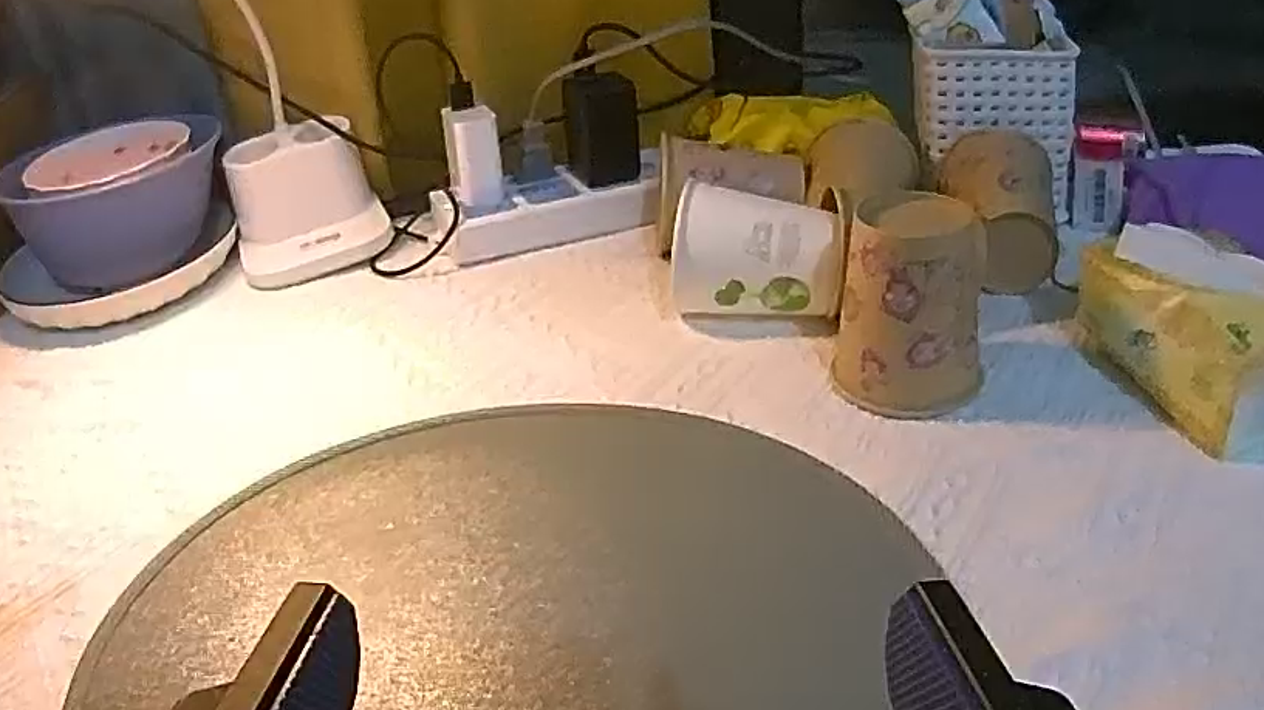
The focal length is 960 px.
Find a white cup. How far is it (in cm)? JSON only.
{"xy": [741, 256], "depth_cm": 46.6}
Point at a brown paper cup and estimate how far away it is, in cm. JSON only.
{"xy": [1000, 170], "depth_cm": 49.3}
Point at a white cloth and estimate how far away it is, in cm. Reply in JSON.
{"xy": [1145, 576], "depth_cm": 30.6}
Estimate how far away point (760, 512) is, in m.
0.363
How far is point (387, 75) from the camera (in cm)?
61.2
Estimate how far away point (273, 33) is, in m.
0.574
